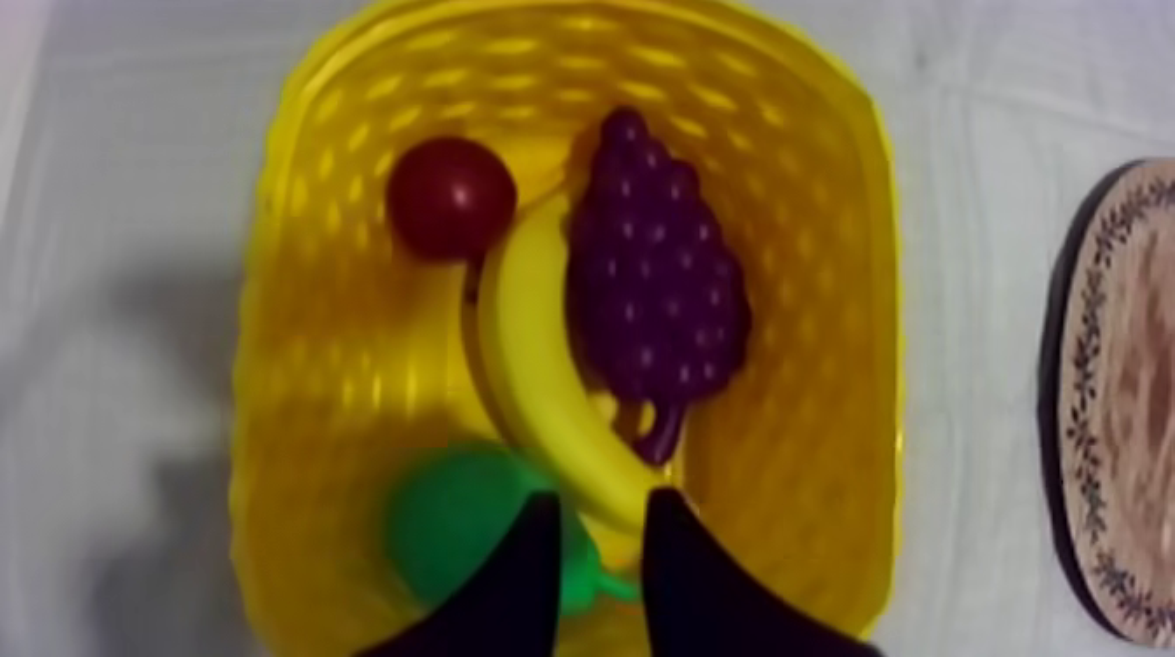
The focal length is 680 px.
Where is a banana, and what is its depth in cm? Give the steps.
Location: (532, 367)
Opposite edges: (506, 238), (603, 525)
Size in the image = sqrt((603 - 506)**2 + (525 - 238)**2) = 303 px
Actual size ~ 11.9 cm
Depth = focal length * actual size / size in the image = 680 * 11.9 / 303 = 26.7 cm
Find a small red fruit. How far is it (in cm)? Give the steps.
Location: (450, 198)
Opposite edges: (386, 196), (517, 204)
Size in the image = sqrt((517 - 386)**2 + (204 - 196)**2) = 131 px
Actual size ~ 5.3 cm
Depth = focal length * actual size / size in the image = 680 * 5.3 / 131 = 27.5 cm
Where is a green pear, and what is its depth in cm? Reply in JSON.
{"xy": [450, 526], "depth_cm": 23.1}
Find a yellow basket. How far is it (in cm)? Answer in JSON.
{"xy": [824, 350], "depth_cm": 23.0}
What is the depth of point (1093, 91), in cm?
31.9
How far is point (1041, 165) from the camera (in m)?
0.312
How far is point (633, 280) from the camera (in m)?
0.249
